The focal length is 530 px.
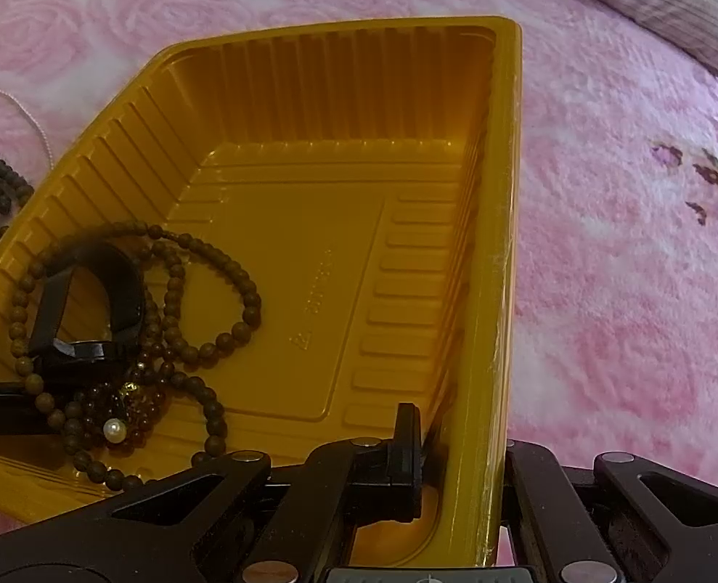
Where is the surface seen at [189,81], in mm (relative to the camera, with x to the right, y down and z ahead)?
(-102, -120, 289)

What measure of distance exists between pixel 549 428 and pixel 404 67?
0.200 meters

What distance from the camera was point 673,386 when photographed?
28.9 centimetres

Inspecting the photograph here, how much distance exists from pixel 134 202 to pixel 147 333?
3.26 inches

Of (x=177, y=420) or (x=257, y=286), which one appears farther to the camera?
(x=257, y=286)

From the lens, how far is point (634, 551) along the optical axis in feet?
0.205

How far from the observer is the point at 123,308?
218 mm

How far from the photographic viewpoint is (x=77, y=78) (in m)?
0.317

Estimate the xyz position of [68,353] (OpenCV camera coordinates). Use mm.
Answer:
(-106, 22, 176)

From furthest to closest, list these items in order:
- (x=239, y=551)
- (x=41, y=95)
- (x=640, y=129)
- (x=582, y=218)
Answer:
(x=640, y=129)
(x=582, y=218)
(x=41, y=95)
(x=239, y=551)

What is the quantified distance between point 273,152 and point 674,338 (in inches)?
10.95

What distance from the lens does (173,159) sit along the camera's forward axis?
11.08 inches

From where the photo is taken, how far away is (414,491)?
0.090m

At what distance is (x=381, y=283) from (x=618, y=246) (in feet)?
0.709

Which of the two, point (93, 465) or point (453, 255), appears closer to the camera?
point (93, 465)

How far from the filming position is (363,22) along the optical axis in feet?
0.847

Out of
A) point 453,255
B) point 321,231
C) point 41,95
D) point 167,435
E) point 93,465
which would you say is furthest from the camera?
point 41,95

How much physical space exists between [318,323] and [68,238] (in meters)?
0.120

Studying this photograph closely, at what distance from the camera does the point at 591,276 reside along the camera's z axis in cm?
32.6

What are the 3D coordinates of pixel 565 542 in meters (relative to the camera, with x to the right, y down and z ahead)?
(0.025, 0.032, 0.060)

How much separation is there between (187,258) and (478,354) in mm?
174

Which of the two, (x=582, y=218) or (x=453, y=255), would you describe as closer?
(x=453, y=255)

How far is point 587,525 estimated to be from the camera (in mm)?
64
